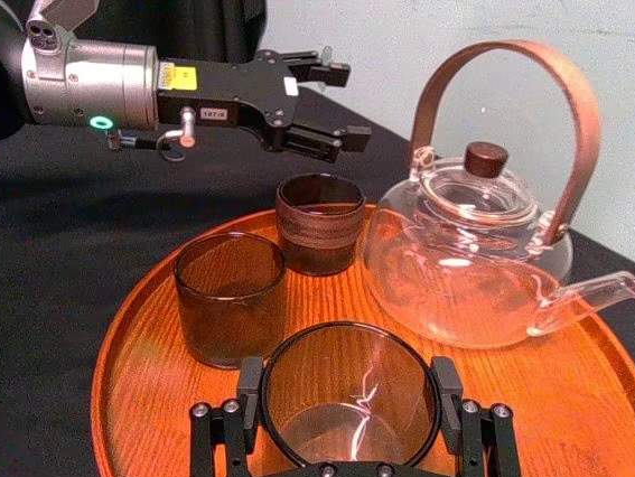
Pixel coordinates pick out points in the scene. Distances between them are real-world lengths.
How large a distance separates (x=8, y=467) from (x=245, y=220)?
23.6 centimetres

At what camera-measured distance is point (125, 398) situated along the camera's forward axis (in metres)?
0.253

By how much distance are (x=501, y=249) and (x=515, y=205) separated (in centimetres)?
3.1

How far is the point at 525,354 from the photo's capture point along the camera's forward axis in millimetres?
297

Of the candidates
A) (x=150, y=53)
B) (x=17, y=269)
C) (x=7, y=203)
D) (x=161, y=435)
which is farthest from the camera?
(x=7, y=203)

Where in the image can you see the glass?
(351, 402)

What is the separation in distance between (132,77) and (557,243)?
295 millimetres

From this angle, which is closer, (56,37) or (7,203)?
(56,37)

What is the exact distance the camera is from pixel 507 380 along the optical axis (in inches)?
10.96

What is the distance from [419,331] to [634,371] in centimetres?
13.6

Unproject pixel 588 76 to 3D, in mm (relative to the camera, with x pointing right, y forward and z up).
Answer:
(258, 408, 154)

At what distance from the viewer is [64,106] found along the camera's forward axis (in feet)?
0.964

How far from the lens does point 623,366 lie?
277 mm

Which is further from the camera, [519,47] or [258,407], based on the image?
[519,47]

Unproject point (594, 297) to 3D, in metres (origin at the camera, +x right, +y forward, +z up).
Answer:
(0.158, 0.245, -0.034)

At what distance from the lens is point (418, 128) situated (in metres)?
0.326

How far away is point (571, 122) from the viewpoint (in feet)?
1.419

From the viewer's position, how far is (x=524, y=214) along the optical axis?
0.269m
